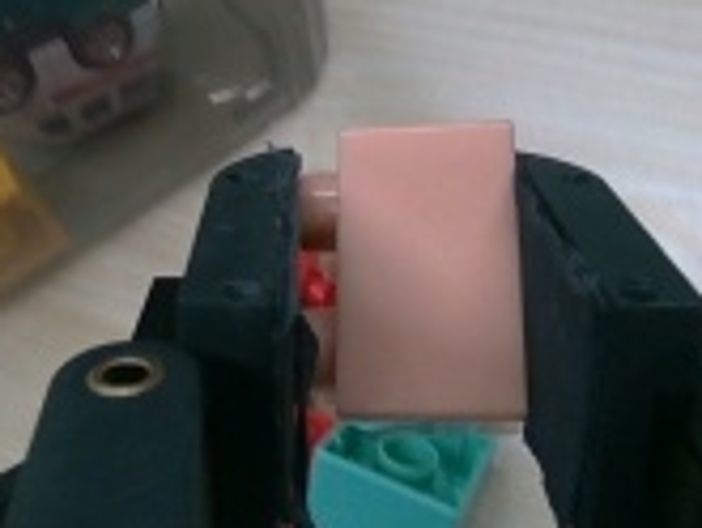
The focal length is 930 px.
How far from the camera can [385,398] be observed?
3.95 inches

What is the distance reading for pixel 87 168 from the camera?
222 mm

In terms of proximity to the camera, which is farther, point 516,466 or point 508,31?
point 508,31

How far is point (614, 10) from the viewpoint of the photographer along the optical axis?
26.1 centimetres

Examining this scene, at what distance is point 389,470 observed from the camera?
0.647ft

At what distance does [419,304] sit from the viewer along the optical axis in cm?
10.4

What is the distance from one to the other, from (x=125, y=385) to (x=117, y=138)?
15.5 centimetres

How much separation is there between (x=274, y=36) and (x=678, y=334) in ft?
0.559

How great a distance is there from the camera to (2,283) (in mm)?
241

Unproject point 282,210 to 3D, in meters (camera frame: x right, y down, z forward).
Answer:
(-0.007, -0.006, 0.095)

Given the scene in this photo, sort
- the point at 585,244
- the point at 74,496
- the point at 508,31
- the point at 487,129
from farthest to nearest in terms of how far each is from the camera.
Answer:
the point at 508,31
the point at 487,129
the point at 585,244
the point at 74,496

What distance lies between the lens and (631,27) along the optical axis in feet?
0.847

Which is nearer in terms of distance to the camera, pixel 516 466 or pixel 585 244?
pixel 585 244

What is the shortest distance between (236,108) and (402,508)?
0.367 feet

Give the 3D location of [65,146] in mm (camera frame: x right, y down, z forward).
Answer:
(-66, -27, 211)

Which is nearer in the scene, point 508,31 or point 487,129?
point 487,129

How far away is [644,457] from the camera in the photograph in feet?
0.265

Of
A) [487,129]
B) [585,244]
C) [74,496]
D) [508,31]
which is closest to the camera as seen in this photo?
[74,496]

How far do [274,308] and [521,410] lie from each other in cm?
3.3

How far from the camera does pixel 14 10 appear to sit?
0.550 ft

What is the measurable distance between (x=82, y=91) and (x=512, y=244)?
0.127 metres

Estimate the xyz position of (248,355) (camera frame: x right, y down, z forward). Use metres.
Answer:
(-0.009, 0.007, 0.078)

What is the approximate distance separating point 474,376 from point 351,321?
0.049 feet
